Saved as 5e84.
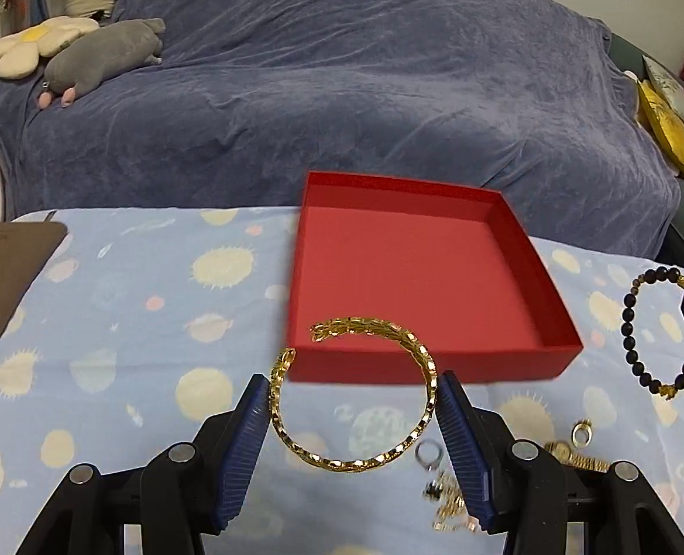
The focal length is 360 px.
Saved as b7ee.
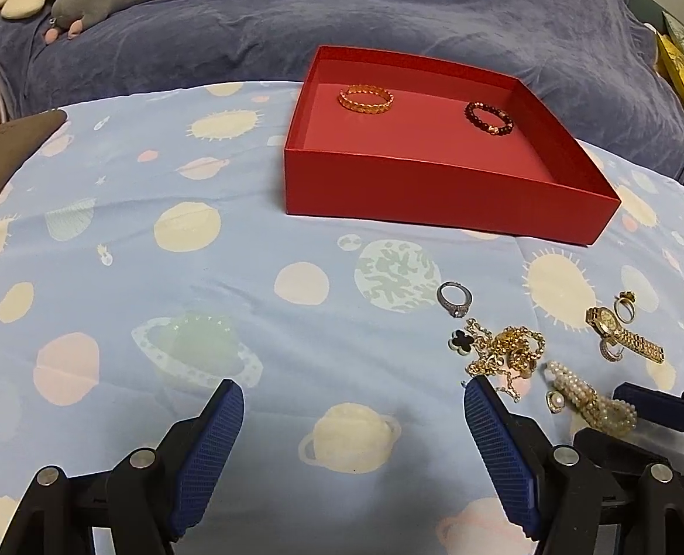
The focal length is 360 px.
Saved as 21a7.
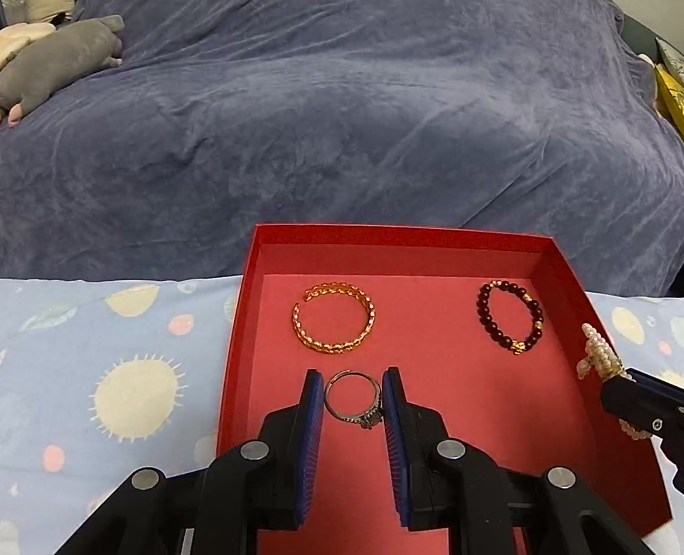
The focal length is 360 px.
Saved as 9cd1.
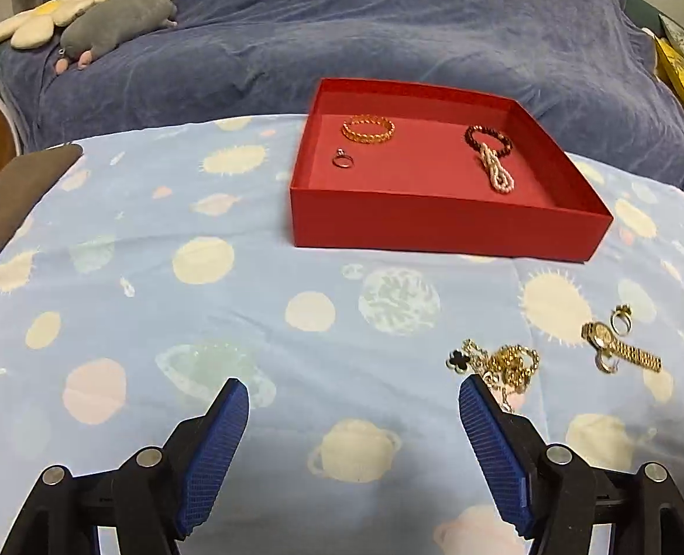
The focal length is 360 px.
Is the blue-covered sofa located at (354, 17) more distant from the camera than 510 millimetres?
yes
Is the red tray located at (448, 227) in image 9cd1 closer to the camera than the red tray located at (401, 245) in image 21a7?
yes
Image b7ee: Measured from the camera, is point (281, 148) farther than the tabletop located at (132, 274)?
yes
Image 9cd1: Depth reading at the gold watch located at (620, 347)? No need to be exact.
200 millimetres
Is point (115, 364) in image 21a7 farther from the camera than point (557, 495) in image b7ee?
yes
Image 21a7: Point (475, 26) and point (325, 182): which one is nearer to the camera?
point (325, 182)
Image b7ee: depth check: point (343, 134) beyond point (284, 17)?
no
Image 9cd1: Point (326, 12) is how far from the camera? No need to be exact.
887 millimetres
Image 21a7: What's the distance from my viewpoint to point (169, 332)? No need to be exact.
235 millimetres
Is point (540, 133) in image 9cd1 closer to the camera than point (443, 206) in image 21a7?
yes
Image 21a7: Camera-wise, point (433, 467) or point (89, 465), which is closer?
point (433, 467)
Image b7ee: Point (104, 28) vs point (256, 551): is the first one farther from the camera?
yes
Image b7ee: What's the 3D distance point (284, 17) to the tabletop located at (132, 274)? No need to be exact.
739 millimetres
